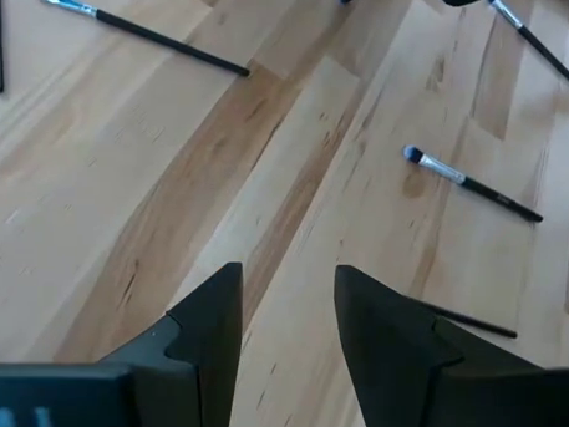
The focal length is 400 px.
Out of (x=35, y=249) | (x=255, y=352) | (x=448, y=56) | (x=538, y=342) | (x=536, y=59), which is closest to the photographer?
(x=35, y=249)

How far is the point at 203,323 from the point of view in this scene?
0.227ft

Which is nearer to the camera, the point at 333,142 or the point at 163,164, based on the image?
the point at 163,164

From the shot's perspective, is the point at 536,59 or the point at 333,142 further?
the point at 536,59

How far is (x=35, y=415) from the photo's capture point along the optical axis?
3.4cm

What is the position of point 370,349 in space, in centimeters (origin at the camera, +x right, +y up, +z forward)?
(1.7, -2.8, 8.3)

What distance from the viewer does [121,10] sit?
26.3cm

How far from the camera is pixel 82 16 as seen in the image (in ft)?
0.820

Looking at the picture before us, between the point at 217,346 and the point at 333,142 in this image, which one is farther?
the point at 333,142

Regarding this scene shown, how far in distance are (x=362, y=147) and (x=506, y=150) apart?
0.509ft

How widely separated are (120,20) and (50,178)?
4.69 inches

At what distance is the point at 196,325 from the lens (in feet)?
0.223

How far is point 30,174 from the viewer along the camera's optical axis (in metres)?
0.206

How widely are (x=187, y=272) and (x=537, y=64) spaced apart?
438 millimetres

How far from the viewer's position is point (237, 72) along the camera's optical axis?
0.282m

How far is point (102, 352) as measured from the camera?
0.630 feet

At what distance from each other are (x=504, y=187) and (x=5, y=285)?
14.47 inches

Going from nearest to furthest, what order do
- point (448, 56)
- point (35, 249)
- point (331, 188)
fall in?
point (35, 249)
point (331, 188)
point (448, 56)

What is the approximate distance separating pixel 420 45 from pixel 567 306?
25.4 cm

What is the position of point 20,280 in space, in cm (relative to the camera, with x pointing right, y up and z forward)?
(-12.9, -3.3, 18.8)

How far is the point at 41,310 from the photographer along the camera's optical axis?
188mm

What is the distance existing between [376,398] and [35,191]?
0.200 m

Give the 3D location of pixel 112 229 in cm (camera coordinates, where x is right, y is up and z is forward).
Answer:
(-9.4, -0.9, 21.4)
